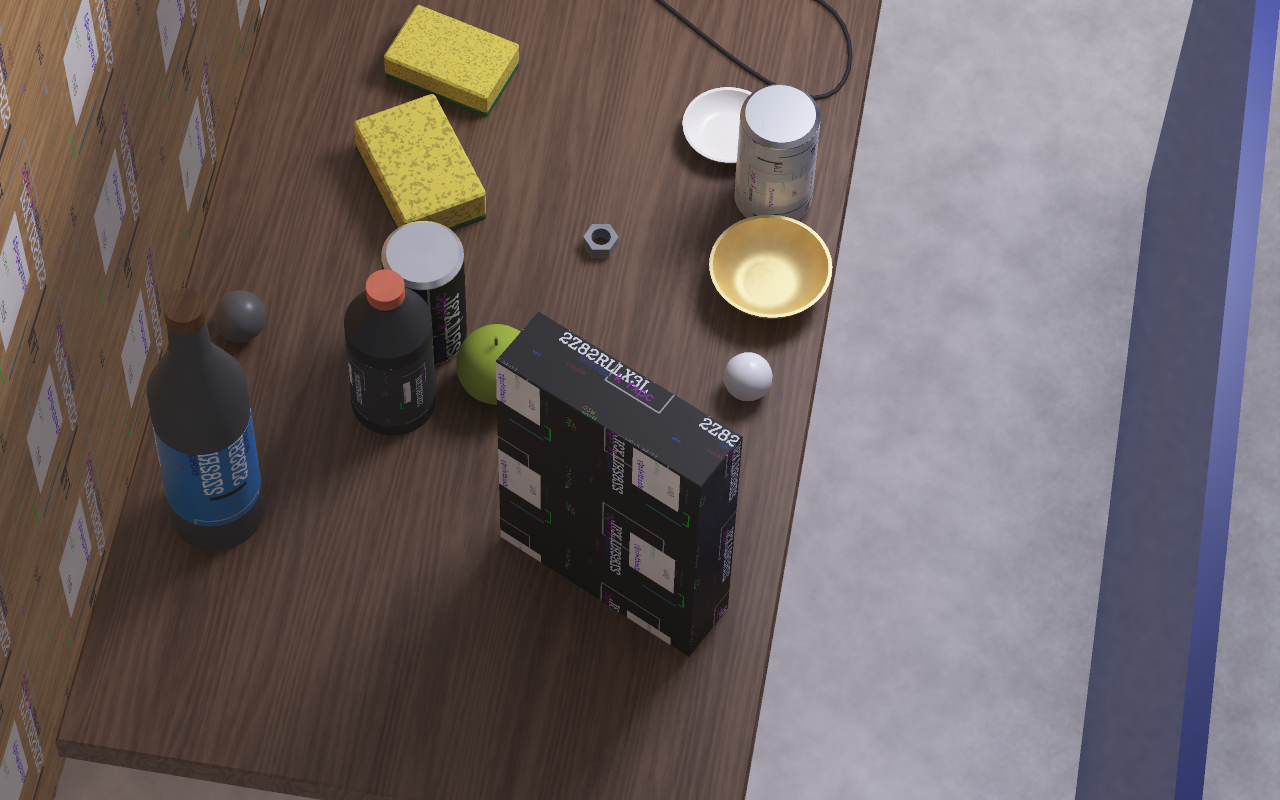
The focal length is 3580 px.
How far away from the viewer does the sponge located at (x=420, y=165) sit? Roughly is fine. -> Estimated at 3.0 meters.
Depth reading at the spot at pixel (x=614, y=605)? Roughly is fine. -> Maybe 2.8 meters.
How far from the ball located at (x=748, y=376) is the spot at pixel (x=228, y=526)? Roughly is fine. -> I get 0.4 meters.
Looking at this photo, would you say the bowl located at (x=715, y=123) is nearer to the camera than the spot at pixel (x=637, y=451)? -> No.
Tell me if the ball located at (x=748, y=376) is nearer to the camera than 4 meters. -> Yes.
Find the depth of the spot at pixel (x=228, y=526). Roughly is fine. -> Maybe 2.8 meters.
